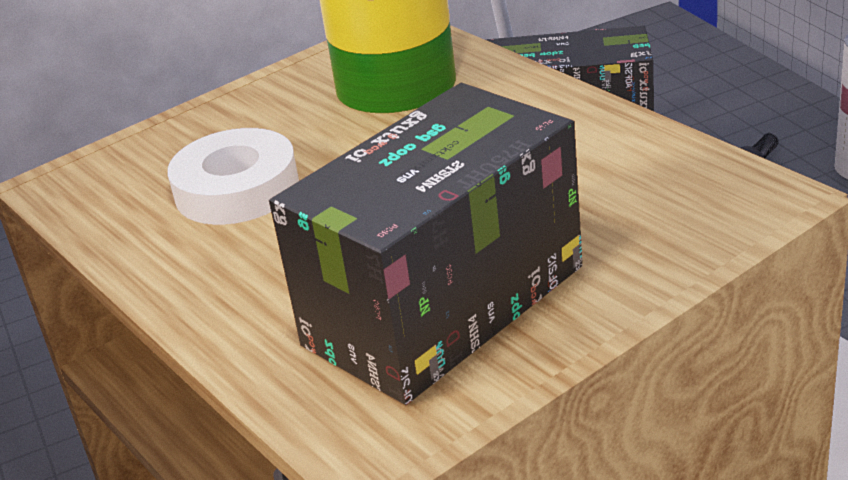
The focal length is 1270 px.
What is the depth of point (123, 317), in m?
0.64
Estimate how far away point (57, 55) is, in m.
1.20
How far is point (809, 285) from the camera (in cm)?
64.2
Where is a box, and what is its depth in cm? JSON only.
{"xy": [430, 237], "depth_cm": 52.2}
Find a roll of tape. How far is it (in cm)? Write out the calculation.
Pixel: (235, 191)
Endpoints: (172, 188), (295, 163)
Size in the image = √((295 - 172)² + (188 - 163)²) = 126 px
Physical size ≈ 6.7 cm
Distance = focal length × physical size / size in the image = 1270 × 6.7 / 126 = 67.5 cm
